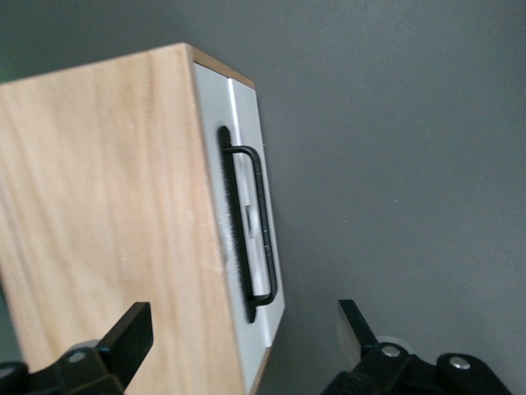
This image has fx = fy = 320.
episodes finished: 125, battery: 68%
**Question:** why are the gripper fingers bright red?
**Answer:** they aren't red, the gripper fingers are black.

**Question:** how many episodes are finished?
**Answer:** 125 episodes are finished.

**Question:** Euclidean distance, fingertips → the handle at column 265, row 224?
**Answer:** ~15 centimetres.

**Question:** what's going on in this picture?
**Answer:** a pale wooden box with a white front and a black handle sits against a plain grey background, with black gripper fingers poking in at the bottom.

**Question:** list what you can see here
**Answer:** wooden box, black handle, white front panel, gripper fingers, grey surface

